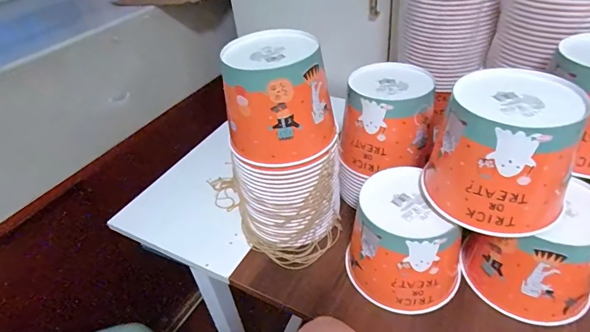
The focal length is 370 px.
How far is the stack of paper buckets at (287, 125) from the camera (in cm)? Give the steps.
Edge pixels: (267, 30), (300, 247)
Physical size ≈ 32.4 cm
Size in pixels = √((300 - 267)² + (247 - 30)²) = 219 px
Depth = focal length · physical size / size in pixels = 370 · 32.4 / 219 = 54.7 cm
